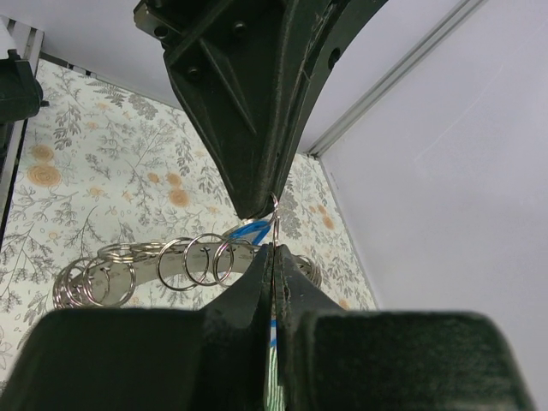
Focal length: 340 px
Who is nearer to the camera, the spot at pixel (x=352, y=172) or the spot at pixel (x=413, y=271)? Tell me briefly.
That's the spot at pixel (x=413, y=271).
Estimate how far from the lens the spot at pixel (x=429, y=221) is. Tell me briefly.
75.0 cm, roughly.
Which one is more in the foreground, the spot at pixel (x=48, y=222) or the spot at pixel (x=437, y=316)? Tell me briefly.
That would be the spot at pixel (x=437, y=316).
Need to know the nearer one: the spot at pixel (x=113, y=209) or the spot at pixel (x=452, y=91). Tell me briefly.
the spot at pixel (x=113, y=209)
